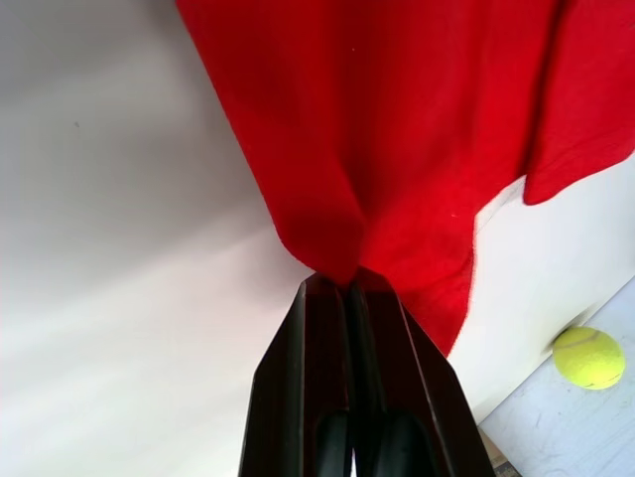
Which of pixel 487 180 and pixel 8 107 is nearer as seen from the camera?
pixel 8 107

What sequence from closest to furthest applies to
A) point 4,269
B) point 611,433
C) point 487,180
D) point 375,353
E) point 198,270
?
point 375,353 → point 4,269 → point 198,270 → point 487,180 → point 611,433

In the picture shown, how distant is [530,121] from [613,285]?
46.3cm

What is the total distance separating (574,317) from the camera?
18.70 inches

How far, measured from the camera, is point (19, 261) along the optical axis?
0.09 meters

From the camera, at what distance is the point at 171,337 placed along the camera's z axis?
0.12 meters

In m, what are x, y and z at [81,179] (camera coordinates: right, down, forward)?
(-0.050, -0.012, 0.081)

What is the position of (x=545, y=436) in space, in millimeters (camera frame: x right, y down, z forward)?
(300, 266, 500)

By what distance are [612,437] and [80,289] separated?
1.966 ft

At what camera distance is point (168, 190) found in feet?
0.30

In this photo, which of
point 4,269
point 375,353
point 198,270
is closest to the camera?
point 375,353

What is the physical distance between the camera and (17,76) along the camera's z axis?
66 millimetres

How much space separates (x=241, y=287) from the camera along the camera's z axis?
0.12 m

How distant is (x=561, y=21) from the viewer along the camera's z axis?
4.86 inches

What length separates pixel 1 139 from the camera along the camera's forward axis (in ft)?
0.23

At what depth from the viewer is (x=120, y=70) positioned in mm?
73

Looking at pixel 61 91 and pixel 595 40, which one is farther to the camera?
pixel 595 40

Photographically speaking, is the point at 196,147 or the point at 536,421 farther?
the point at 536,421

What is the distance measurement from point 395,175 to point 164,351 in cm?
9.0

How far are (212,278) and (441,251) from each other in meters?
0.08

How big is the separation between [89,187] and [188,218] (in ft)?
0.08

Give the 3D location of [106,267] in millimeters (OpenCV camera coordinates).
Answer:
(-53, 8, 97)

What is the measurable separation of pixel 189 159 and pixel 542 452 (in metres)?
0.60
